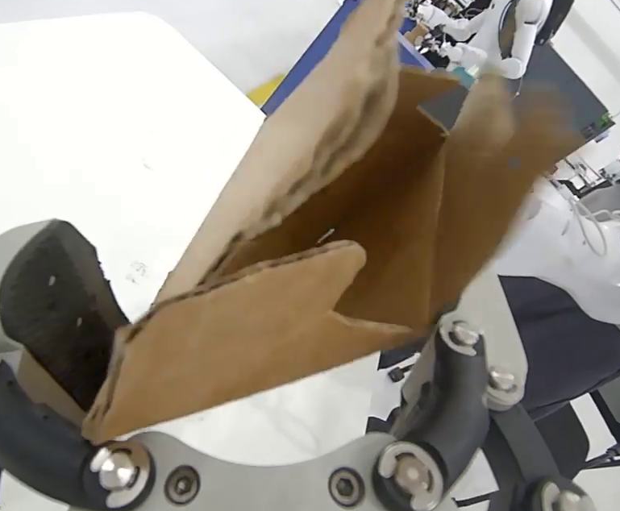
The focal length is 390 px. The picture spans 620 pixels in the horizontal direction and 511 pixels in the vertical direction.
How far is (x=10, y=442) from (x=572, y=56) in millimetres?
7673

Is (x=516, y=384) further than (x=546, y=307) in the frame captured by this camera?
No

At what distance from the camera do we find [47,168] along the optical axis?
1.056ft

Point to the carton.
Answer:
[324,184]

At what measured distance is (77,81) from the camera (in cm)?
39.5

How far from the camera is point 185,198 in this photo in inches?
16.64

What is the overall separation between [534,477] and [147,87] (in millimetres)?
541

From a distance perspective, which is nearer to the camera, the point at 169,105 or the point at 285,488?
the point at 285,488

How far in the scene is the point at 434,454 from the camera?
0.07m

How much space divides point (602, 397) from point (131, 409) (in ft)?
6.26

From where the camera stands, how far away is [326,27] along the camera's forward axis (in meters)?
1.28

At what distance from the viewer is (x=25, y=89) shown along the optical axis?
1.123 feet

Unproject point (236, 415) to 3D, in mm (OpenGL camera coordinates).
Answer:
(-63, -136, -335)

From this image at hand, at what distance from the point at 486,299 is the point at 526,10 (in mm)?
2266

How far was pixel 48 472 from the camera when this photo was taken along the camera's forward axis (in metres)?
0.06

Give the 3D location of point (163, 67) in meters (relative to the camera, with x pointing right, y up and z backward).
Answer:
(-0.212, 0.274, -0.517)

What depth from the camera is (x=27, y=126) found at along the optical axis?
32.5 cm

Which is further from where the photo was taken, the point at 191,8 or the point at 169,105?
the point at 191,8
